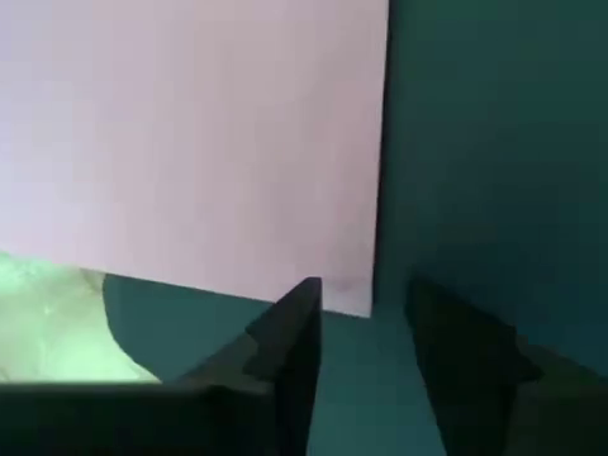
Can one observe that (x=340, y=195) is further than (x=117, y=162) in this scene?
No

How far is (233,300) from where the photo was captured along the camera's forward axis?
0.13m

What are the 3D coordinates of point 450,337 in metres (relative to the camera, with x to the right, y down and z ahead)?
(0.029, 0.021, 0.078)

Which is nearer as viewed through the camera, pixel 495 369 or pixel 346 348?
pixel 495 369

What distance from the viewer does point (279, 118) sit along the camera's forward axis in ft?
0.39

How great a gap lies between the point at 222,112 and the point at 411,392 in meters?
0.10

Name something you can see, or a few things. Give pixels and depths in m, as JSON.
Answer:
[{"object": "black sheet", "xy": [538, 190], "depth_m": 0.088}]

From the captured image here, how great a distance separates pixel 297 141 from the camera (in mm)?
116

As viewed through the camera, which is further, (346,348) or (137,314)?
(137,314)

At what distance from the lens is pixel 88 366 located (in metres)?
0.18

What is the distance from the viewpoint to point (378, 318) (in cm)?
11.1

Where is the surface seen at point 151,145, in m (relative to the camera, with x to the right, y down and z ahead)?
(-0.051, -0.028, 0.143)

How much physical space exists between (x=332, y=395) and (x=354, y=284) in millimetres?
35

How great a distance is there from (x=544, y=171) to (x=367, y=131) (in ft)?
0.14

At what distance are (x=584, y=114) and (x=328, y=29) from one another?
0.214 feet

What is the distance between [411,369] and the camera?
108mm

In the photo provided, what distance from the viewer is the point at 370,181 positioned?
107mm

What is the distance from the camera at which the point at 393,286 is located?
108mm
